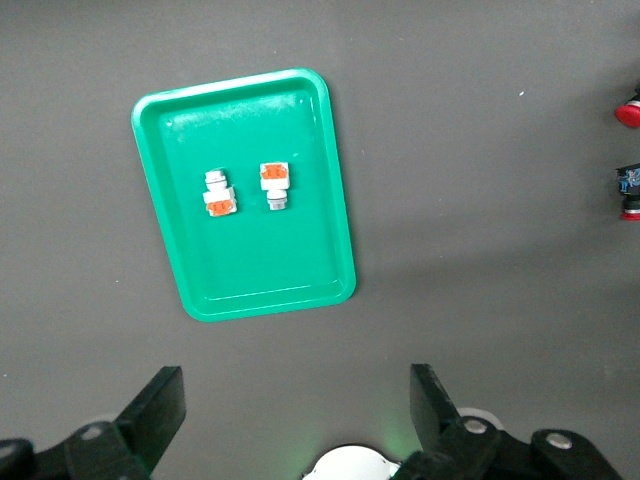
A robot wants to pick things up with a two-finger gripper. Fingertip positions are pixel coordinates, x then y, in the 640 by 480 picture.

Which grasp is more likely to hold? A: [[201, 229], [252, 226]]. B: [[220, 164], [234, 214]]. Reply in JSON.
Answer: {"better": "B", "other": "misses"}

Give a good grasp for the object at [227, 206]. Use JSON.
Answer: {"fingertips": [[201, 194], [241, 187]]}

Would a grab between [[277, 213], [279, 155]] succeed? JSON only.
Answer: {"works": true}

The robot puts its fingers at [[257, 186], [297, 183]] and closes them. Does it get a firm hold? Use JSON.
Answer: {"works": true}

